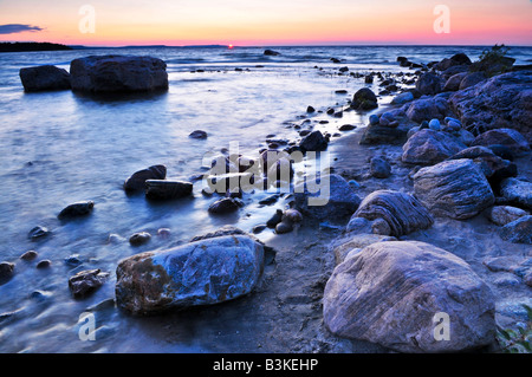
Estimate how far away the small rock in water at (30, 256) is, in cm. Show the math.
Endpoints: (20, 258), (37, 253)
Actual size ≈ 18.2 cm
Apparent size = √((37 − 20)² + (258 − 253)²) = 18 px
Focal length ≈ 350 px
Depth = focal length × actual size / apparent size = 350 × 18.2 / 18 = 353.9 cm
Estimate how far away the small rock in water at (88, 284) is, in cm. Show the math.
Endpoints: (71, 294), (109, 273)
Actual size ≈ 37.6 cm
Apparent size = √((109 − 71)² + (294 − 273)²) = 43 px
Depth = focal length × actual size / apparent size = 350 × 37.6 / 43 = 306.0 cm
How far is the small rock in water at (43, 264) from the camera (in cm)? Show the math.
Endpoints: (36, 265), (51, 264)
Actual size ≈ 14.6 cm
Apparent size = √((51 − 36)² + (265 − 264)²) = 15 px
Depth = focal length × actual size / apparent size = 350 × 14.6 / 15 = 340.7 cm
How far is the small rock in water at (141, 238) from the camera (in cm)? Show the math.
Endpoints: (128, 241), (151, 235)
Actual size ≈ 25.6 cm
Apparent size = √((151 − 128)² + (241 − 235)²) = 24 px
Depth = focal length × actual size / apparent size = 350 × 25.6 / 24 = 373.3 cm
